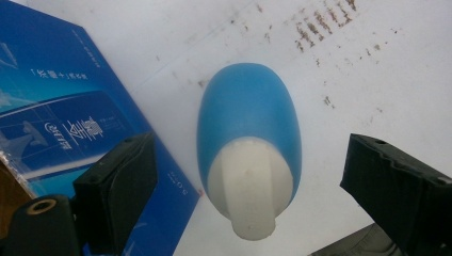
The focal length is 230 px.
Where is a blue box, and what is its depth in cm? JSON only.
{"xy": [69, 111], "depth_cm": 17.4}
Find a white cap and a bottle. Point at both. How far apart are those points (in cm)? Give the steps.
White cap: at (249, 182), depth ≈ 8.1 cm
Bottle: at (248, 140), depth ≈ 9.1 cm
Offset across the image ≈ 1.4 cm
Depth offset = 9.1 - 8.1 = 1.0 cm
Distance = √(offset across the image² + depth offset²) = √(1.4² + 1.0²) = 1.7 cm
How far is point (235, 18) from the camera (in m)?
0.254
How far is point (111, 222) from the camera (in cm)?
6.4
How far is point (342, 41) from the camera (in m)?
0.249
